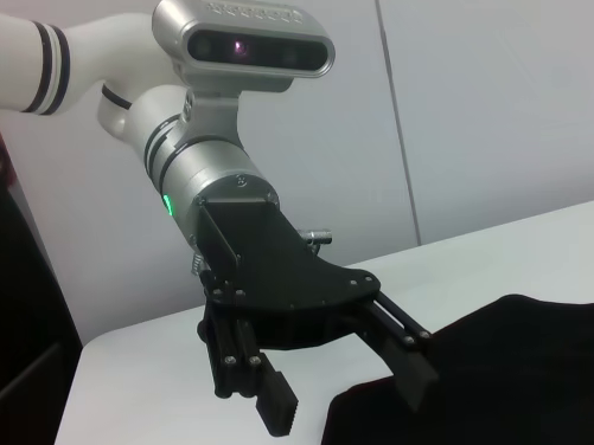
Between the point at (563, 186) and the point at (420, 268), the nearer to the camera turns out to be the point at (420, 268).
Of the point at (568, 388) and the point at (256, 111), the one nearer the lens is the point at (568, 388).
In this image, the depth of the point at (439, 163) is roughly 822 millimeters.
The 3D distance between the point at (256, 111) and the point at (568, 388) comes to 455 millimeters.
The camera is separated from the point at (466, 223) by 847 millimeters.
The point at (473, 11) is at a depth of 766 millimeters.
